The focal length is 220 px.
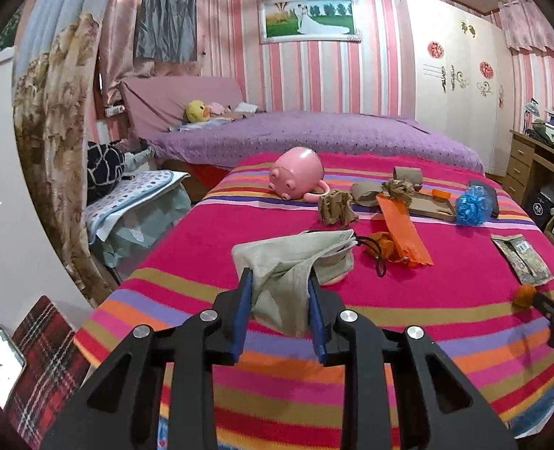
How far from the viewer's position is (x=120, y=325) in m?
0.162

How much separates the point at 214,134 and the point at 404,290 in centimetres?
131.1

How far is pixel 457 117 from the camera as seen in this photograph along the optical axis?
5.454 ft

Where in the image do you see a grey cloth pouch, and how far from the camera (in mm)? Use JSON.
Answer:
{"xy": [292, 257], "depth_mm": 122}

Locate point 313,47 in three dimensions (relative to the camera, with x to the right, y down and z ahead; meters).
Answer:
(0.468, -2.299, 2.207)

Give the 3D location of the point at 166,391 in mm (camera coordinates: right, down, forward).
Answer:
(-79, 120, 112)

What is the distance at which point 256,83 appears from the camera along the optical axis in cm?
266.5

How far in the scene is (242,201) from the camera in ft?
1.198

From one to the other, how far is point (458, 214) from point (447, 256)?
0.099 m

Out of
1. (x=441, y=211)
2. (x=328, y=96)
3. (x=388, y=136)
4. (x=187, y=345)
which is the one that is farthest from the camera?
(x=328, y=96)

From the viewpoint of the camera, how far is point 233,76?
2662mm

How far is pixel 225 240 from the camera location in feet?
0.899

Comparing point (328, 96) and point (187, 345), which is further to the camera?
point (328, 96)

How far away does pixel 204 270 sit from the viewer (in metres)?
0.229

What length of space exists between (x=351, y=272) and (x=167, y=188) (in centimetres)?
61.9

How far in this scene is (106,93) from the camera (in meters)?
0.995

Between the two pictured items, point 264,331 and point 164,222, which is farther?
point 164,222

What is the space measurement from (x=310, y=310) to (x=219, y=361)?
0.046 meters
